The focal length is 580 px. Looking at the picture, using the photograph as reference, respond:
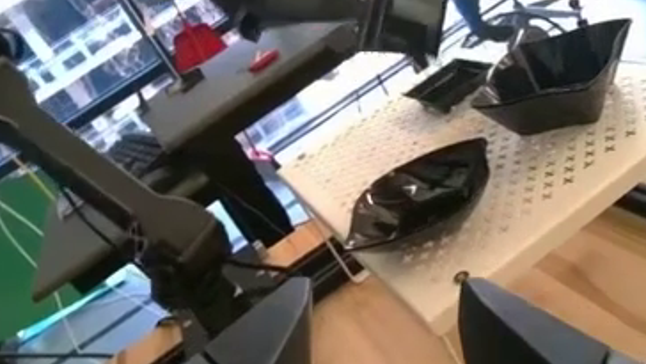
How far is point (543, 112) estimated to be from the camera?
35.9 centimetres

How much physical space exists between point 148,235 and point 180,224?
34mm

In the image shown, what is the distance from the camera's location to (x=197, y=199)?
1.030 metres

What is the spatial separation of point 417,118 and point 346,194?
10.6cm

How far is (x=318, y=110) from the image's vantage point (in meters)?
3.285

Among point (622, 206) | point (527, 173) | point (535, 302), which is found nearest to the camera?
point (527, 173)

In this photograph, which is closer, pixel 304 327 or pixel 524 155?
pixel 304 327

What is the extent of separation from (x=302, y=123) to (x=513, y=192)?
299.9 centimetres

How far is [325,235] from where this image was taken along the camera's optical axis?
729mm

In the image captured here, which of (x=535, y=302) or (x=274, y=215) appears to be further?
(x=274, y=215)

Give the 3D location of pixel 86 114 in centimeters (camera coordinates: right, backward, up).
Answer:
(-129.2, -318.3, 36.8)

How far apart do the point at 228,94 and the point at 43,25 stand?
242.8 centimetres

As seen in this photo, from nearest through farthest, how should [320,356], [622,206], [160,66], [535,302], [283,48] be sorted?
[535,302] → [622,206] → [320,356] → [283,48] → [160,66]

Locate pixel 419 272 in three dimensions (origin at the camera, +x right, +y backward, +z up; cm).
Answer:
(5.5, -32.2, -5.1)

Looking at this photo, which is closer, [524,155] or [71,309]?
[524,155]

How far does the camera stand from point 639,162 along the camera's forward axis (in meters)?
0.304

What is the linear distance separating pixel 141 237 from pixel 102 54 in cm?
281.5

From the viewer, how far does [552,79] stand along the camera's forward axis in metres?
0.407

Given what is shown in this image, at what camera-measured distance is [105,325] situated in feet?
9.565

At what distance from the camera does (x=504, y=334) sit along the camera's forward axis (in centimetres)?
8.1

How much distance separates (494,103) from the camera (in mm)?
376

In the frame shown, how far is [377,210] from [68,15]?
3.112 metres

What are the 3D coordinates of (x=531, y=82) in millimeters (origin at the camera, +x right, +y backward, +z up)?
(151, -414, 72)
